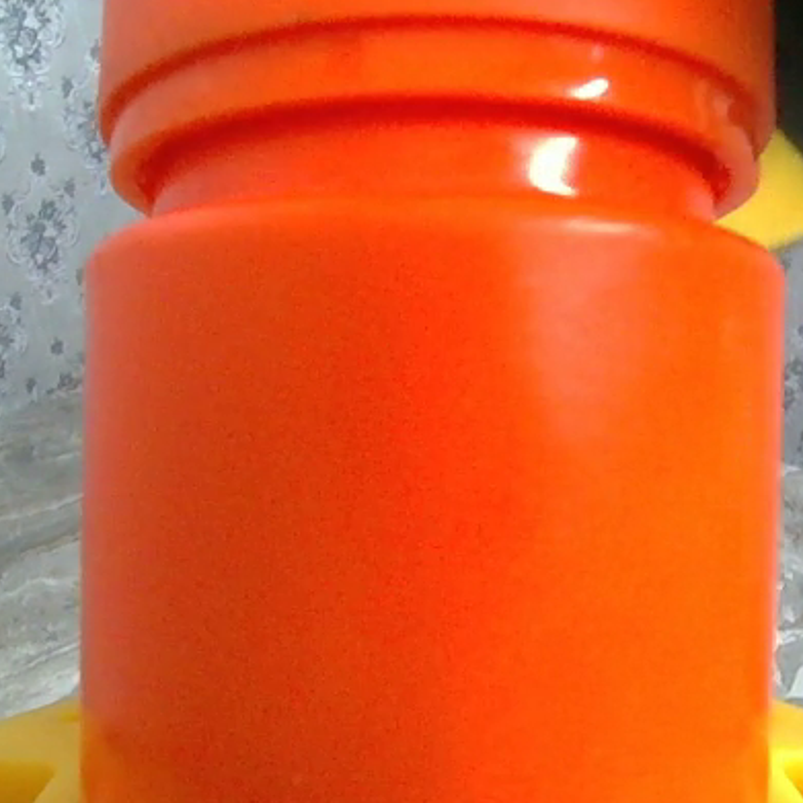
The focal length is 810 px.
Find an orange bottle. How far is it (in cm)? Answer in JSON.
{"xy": [434, 387], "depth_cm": 4.5}
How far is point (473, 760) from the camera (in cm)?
4.6
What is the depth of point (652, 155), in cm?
5.2
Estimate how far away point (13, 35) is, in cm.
47.1
